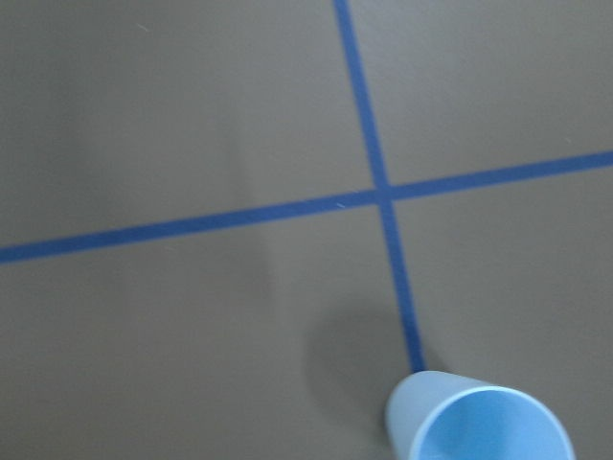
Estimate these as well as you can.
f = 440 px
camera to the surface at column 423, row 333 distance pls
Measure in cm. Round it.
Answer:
29 centimetres
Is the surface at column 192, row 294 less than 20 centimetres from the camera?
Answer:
no
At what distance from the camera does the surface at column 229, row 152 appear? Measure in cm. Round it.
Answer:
29 centimetres
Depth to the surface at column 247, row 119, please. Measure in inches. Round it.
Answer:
11 inches
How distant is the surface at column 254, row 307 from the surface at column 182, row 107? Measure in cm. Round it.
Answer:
14 centimetres
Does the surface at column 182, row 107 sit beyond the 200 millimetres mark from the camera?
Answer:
yes
